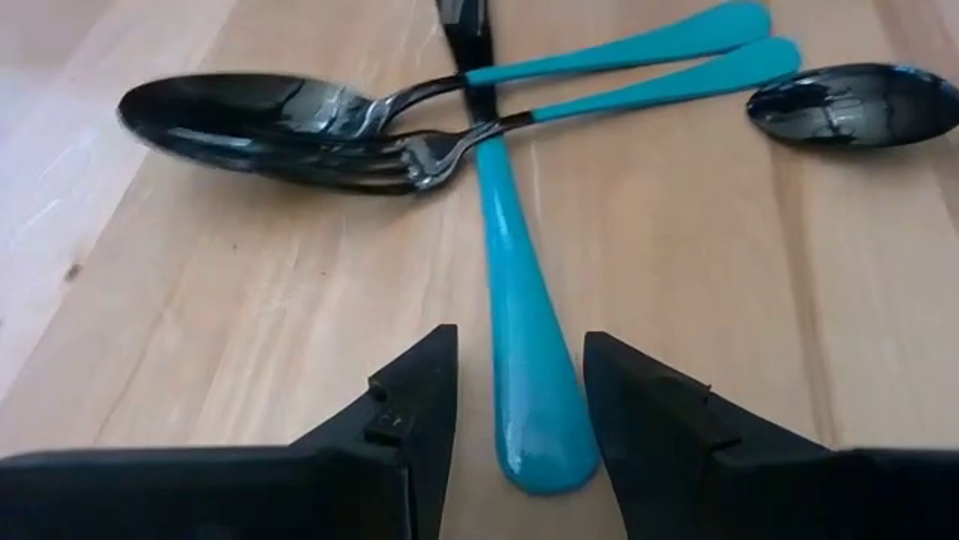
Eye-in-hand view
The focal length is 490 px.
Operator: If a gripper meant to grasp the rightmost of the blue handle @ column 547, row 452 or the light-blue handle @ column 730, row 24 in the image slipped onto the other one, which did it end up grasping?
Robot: The blue handle
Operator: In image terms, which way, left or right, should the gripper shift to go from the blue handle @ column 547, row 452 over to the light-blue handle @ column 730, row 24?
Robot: Right
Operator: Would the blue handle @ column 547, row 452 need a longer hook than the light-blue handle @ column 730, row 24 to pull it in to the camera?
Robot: No
